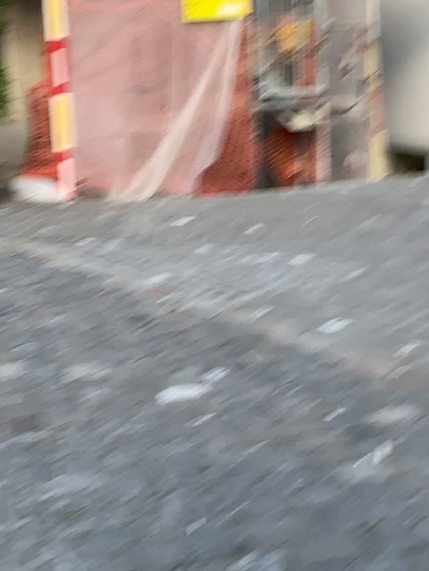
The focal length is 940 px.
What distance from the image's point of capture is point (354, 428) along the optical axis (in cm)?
320

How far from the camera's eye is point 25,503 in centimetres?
271

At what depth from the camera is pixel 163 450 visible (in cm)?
305

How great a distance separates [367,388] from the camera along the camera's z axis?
3.58m

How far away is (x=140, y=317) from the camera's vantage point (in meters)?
4.68

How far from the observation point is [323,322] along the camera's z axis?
14.8 feet

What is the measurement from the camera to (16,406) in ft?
11.4

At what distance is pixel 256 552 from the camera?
95.0 inches
